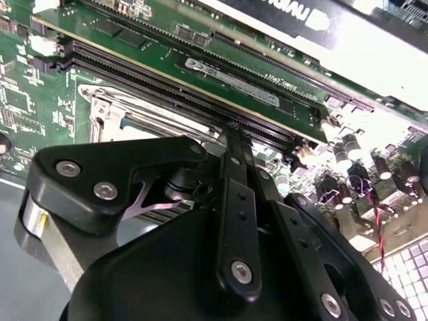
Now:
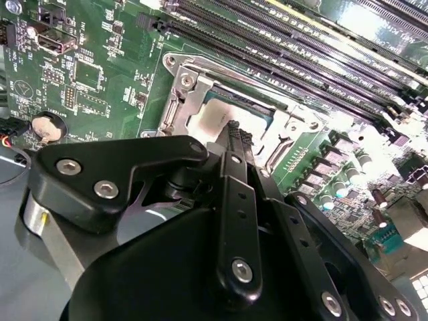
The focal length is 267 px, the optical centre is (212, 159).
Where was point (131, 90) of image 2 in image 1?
[58, 114]
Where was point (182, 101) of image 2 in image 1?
[102, 126]
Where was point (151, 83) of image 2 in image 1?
[74, 109]
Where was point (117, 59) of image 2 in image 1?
[39, 87]
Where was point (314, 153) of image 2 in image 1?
hidden
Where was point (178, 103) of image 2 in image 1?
[99, 128]
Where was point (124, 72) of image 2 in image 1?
[48, 99]
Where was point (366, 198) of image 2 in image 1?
hidden
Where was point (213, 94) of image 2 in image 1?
[127, 121]
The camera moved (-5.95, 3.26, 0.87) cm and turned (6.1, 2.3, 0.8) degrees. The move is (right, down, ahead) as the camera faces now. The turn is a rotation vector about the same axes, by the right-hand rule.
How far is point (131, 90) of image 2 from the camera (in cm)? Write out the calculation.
In image 1: (58, 114)
Lens distortion: small
Corrected for the turn = (58, 114) rotated by (-6.1, -2.3, -0.8) degrees = (45, 144)
Shift in x = 45 - 131 = -86 px
Pixels from centre = 45 - 212 = -167 px
Depth = (focal length × move right - pixels from centre × move ahead) / shift = (267 × (-5.95) - (-167) × 0.87) / (-86) = (-1588.65 - (-145.29)) / (-86) = -1443.36 / (-86) = 16.8 cm
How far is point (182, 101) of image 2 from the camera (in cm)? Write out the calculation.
In image 1: (102, 126)
Lens distortion: small
Corrected for the turn = (102, 126) rotated by (-6.1, -2.3, -0.8) degrees = (90, 156)
Shift in x = 90 - 182 = -92 px
Pixels from centre = 90 - 212 = -122 px
Depth = (focal length × move right - pixels from centre × move ahead) / shift = (267 × (-5.95) - (-122) × 0.87) / (-92) = (-1588.65 - (-106.14)) / (-92) = -1482.51 / (-92) = 16.1 cm
